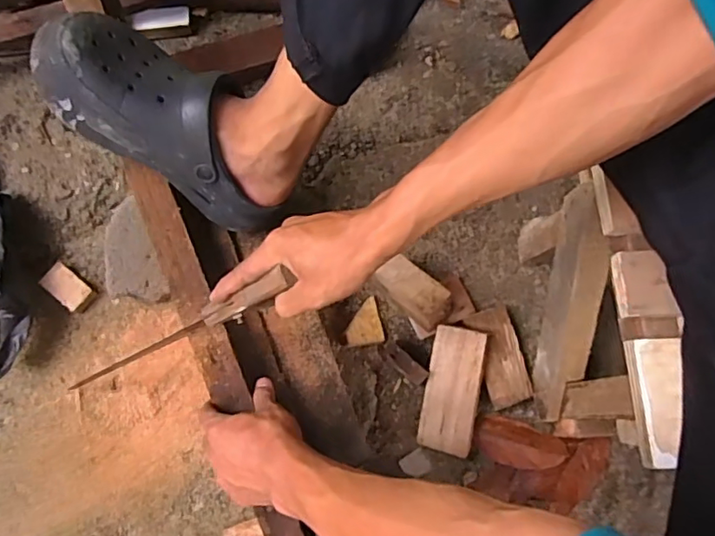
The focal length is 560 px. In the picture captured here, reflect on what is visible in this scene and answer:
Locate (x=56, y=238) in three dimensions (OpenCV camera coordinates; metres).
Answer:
(-0.409, -0.041, 0.737)

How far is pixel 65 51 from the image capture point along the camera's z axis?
45.3 cm

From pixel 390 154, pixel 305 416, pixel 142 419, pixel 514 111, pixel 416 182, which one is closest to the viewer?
pixel 514 111

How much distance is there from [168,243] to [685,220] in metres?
0.438

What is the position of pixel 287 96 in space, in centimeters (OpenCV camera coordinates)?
(-6.2, -15.2, 49.7)

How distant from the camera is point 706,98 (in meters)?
0.323

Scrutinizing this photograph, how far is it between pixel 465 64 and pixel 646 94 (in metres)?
0.557

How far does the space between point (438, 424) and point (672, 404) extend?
266 millimetres

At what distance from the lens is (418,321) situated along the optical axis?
2.330ft

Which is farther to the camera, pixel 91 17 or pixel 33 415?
pixel 33 415

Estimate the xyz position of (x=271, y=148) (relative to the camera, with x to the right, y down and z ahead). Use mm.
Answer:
(-80, -111, 518)

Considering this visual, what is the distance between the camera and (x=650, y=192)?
1.458 feet

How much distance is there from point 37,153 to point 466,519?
0.741m

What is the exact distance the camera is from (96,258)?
0.724 meters

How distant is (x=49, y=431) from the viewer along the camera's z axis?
663 mm

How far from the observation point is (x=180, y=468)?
66.6cm

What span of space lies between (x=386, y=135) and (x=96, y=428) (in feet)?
1.794

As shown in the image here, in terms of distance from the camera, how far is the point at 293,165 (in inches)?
21.72

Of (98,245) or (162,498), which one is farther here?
(98,245)

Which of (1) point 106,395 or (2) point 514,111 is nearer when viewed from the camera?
(2) point 514,111

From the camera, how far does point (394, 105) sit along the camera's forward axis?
817 mm

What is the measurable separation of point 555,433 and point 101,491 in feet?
1.811

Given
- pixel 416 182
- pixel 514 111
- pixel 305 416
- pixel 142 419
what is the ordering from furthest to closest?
pixel 142 419 > pixel 305 416 > pixel 416 182 > pixel 514 111
